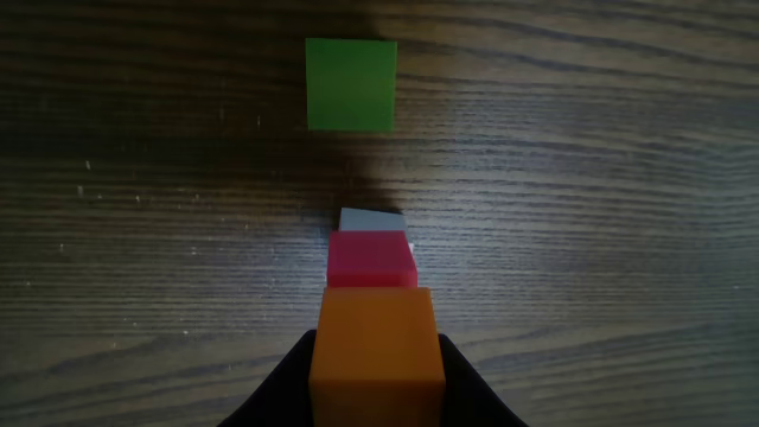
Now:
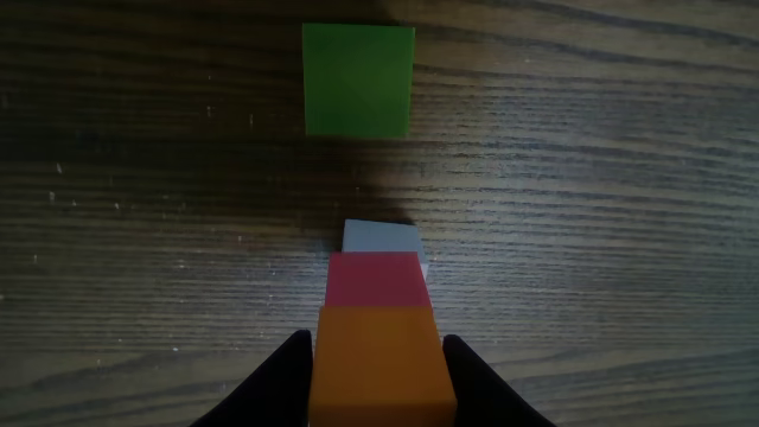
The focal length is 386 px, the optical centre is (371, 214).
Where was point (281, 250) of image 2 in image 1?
[283, 237]
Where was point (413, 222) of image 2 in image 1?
[400, 211]
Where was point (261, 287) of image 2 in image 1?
[265, 272]
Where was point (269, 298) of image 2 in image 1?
[272, 282]
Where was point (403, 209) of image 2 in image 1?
[391, 199]
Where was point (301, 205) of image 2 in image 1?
[301, 196]
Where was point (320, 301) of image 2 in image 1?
[319, 284]
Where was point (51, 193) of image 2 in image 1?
[79, 187]
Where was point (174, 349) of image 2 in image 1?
[185, 332]
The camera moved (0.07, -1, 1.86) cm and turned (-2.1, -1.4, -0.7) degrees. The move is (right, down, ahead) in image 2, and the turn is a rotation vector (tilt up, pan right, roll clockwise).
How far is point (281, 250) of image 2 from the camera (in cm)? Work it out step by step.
Match in image 1: (283, 237)
Lens distortion: small
Corrected for the turn = (283, 237) rotated by (2.1, 1.4, 0.7) degrees = (293, 222)
Shift in y = 222 - 250 = -28 px
Pixels from centre = 222 - 214 = 8 px
Depth = (focal length × move down - pixels from centre × move ahead) / shift = (386 × (-1) - 8 × 1.86) / (-28) = (-386 - 14.88) / (-28) = -400.88 / (-28) = 14.3 cm
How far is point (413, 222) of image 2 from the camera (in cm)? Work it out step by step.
Match in image 1: (400, 211)
Lens distortion: small
Corrected for the turn = (400, 211) rotated by (2.1, 1.4, 0.7) degrees = (410, 197)
Shift in y = 197 - 222 = -25 px
Pixels from centre = 197 - 214 = -17 px
Depth = (focal length × move down - pixels from centre × move ahead) / shift = (386 × (-1) - (-17) × 1.86) / (-25) = (-386 - (-31.62)) / (-25) = -354.38 / (-25) = 14.2 cm
